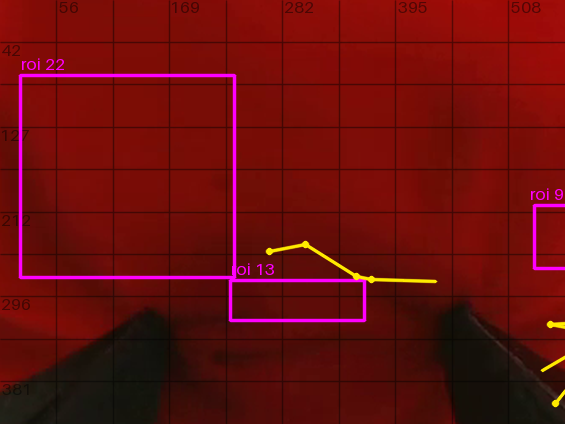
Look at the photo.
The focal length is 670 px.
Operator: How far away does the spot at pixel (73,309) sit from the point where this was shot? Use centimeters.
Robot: 14.0 cm
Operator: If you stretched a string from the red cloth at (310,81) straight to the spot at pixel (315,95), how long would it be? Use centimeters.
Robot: 0.3 cm
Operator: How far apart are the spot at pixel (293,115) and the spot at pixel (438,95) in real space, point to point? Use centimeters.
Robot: 2.8 cm
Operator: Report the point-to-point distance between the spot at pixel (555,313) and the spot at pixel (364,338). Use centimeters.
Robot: 4.1 cm
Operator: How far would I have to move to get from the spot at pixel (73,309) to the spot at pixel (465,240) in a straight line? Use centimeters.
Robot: 8.3 cm
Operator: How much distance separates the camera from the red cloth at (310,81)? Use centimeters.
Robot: 12.5 cm
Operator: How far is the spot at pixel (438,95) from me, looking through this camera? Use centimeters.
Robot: 12.5 cm
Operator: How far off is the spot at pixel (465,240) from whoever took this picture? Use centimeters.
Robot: 13.4 cm
